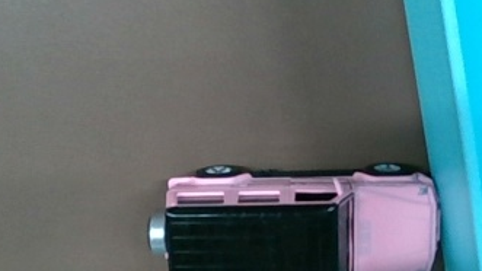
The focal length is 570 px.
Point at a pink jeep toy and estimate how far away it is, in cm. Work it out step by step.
Position in the image: (242, 235)
Edge pixels: (149, 233), (437, 230)
Size in pixels = √((437 - 149)² + (233 - 230)²) = 288 px
Physical size ≈ 12.8 cm
Distance from the camera = focal length × physical size / size in pixels = 570 × 12.8 / 288 = 25.3 cm
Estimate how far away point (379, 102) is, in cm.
27.1
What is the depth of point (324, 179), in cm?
26.2
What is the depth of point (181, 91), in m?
0.270
